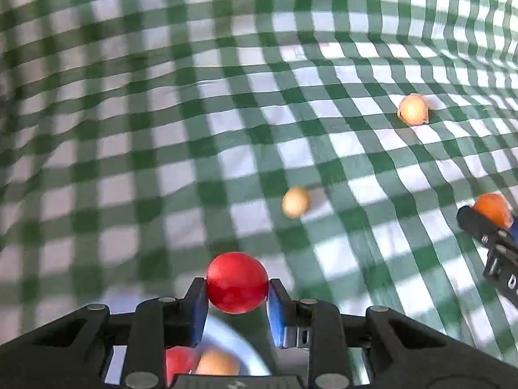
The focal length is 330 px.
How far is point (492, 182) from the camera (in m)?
0.307
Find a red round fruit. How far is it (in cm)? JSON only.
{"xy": [237, 279], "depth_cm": 13.9}
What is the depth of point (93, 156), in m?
0.299
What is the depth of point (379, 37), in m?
0.421
